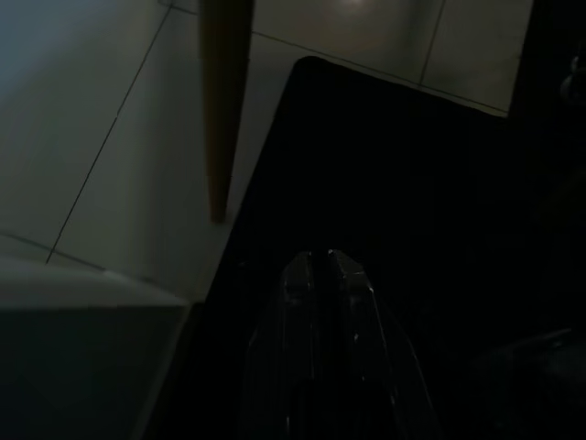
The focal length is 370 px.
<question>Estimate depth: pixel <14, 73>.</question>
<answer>It's roughly 0.764 metres from the lens.</answer>
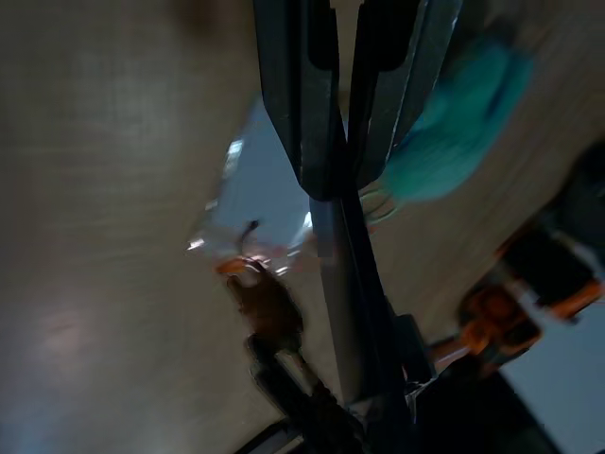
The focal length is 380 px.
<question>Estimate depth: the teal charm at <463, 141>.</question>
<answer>It's roughly 0.207 metres from the lens.</answer>
